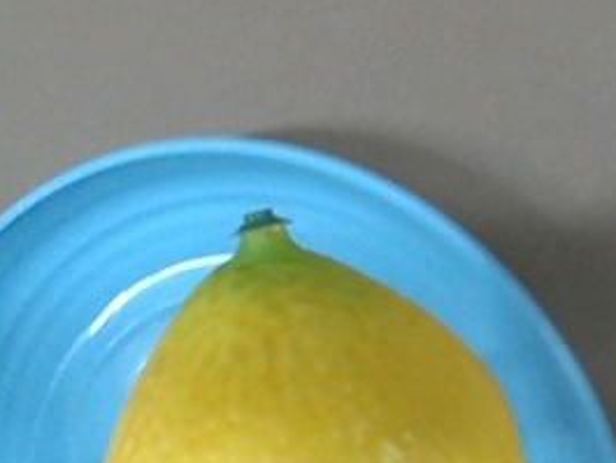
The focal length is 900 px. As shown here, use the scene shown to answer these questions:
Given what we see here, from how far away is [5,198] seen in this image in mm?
264

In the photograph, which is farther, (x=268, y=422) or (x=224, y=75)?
(x=224, y=75)

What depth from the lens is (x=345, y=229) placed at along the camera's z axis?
0.691 feet

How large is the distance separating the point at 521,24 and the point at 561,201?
0.043m

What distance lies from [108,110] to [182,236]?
4.6 centimetres

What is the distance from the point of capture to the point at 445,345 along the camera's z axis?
0.417 ft

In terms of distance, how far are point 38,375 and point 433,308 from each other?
4.41 inches

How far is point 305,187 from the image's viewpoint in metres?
0.210

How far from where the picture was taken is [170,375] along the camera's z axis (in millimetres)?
123

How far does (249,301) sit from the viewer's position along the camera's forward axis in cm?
12.5

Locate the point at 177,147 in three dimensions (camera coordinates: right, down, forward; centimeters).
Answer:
(-3.0, -2.0, 21.2)

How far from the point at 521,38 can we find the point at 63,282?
0.134m

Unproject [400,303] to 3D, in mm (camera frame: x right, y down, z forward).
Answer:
(14, 10, 130)

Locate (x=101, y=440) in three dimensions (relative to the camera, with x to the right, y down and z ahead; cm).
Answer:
(-5.5, 5.5, 24.9)

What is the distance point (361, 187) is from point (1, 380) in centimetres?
11.9

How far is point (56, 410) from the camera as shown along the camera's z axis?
252 mm

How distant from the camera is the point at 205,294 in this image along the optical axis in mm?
131

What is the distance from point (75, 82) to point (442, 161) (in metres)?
0.106

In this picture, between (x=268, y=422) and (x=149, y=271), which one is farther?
(x=149, y=271)

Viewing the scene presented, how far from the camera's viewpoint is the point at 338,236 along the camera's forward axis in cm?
21.2
